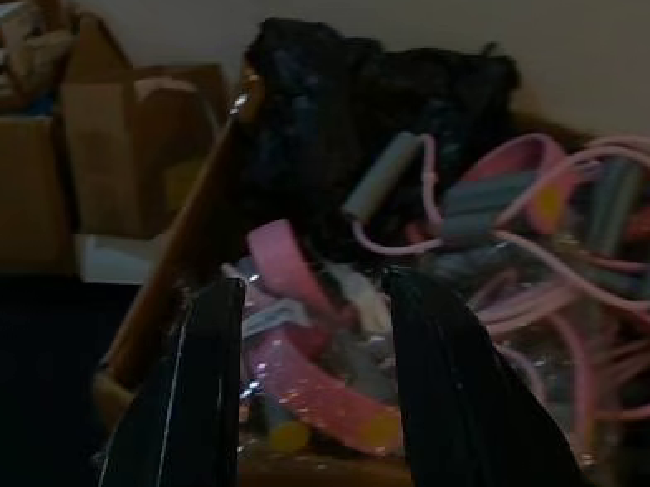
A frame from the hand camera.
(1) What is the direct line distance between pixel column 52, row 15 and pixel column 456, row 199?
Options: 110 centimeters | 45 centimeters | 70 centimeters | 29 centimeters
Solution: 70 centimeters
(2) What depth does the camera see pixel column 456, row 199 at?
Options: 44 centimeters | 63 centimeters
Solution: 63 centimeters
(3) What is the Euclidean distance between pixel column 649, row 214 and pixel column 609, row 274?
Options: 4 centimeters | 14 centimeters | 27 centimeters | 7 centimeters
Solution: 7 centimeters
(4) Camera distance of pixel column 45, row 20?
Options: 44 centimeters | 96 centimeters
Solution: 96 centimeters
